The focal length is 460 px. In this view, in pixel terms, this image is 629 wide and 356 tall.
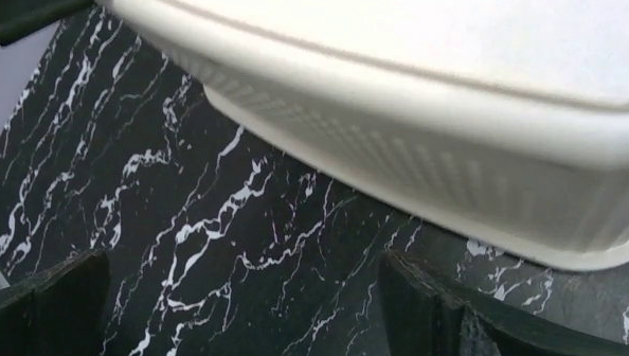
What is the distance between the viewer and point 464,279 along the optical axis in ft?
1.050

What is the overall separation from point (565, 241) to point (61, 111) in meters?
0.537

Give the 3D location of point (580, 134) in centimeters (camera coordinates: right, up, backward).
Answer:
(7.4, 1.2, -13.7)

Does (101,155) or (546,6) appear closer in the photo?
(546,6)

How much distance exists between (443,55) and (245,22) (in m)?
0.083

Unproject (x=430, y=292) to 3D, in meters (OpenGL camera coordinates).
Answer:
(0.026, -0.026, -0.106)

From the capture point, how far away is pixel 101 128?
501 mm

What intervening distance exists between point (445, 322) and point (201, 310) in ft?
1.096

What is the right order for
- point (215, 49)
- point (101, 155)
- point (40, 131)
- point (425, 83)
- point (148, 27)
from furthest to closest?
point (40, 131)
point (101, 155)
point (148, 27)
point (215, 49)
point (425, 83)

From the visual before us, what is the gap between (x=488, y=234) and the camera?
303 mm

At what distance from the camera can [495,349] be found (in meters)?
0.078

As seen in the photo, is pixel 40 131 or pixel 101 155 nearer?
pixel 101 155

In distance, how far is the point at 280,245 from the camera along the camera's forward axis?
380 mm

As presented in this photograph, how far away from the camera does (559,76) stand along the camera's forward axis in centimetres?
13.7

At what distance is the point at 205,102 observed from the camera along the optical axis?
0.447 meters

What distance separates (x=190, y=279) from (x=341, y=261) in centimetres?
14.6

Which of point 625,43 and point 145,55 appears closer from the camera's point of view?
point 625,43

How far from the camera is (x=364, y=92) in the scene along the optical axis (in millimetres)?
169

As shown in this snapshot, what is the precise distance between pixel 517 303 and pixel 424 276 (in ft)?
0.726

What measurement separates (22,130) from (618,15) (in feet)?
2.059

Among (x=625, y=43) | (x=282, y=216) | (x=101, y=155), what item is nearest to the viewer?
(x=625, y=43)

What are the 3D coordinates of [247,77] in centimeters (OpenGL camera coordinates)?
(-3.1, 4.5, -21.0)

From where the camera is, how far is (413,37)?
161 millimetres
